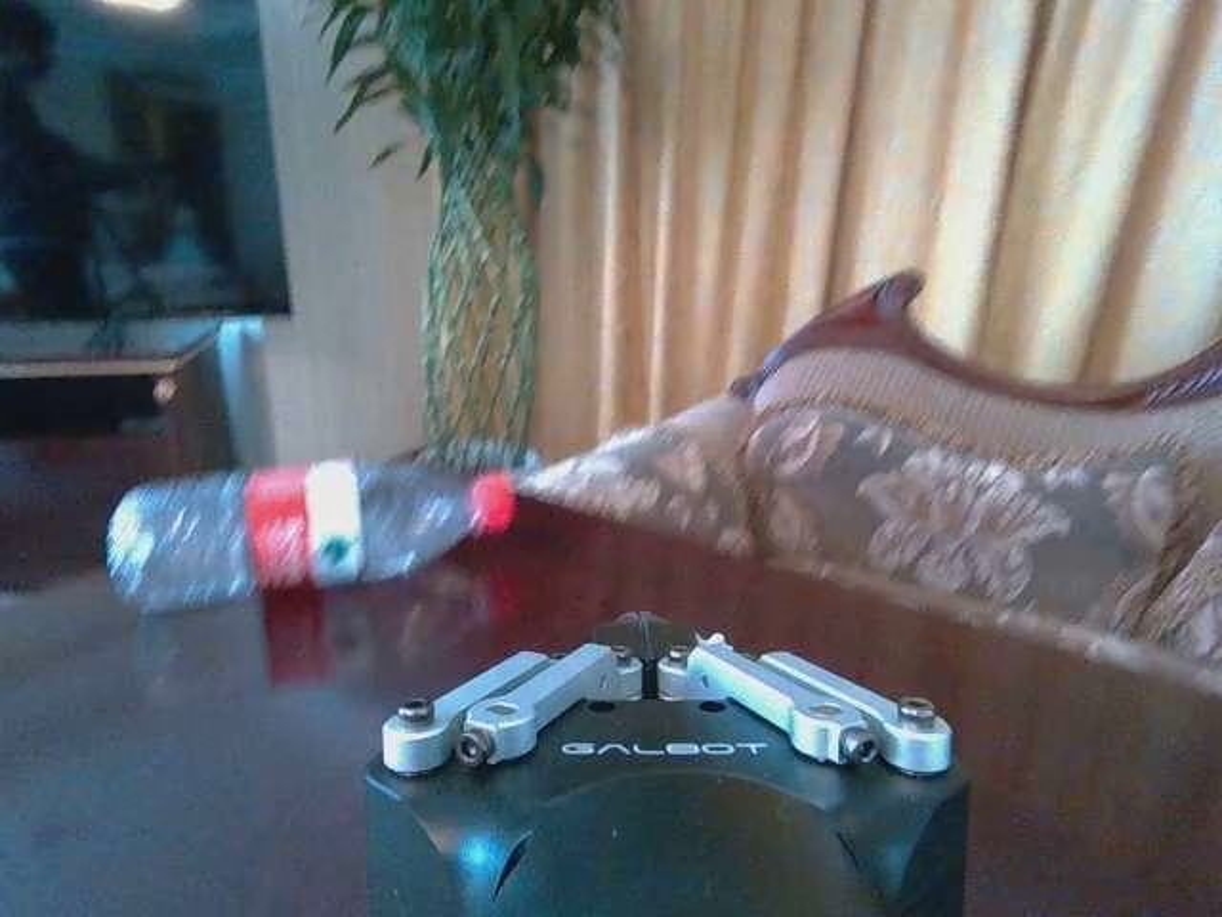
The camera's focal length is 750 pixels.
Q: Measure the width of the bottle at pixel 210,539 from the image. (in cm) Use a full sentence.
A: The physical width of the bottle at pixel 210,539 comes out to 6.5 cm.
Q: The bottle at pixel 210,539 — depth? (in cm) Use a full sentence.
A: The range from the camera to the bottle at pixel 210,539 is 38.0 cm.
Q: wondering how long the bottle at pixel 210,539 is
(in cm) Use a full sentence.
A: In the real world, the longest dimension of the bottle at pixel 210,539 is about 21.0 cm.
